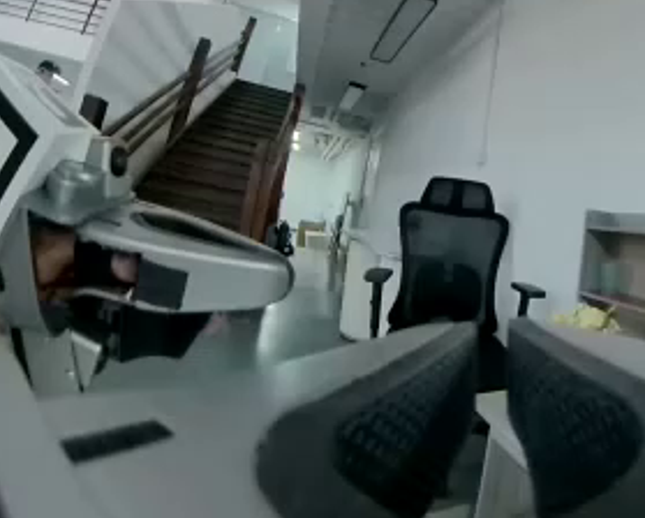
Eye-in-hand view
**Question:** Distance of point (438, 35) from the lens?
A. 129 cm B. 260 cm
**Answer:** B. 260 cm

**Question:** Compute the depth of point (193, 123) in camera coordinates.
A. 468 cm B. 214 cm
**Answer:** A. 468 cm

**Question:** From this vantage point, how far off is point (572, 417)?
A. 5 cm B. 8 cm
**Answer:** B. 8 cm

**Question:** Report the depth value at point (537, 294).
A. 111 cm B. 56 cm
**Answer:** A. 111 cm

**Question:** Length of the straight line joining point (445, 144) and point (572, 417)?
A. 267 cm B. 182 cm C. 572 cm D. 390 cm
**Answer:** A. 267 cm

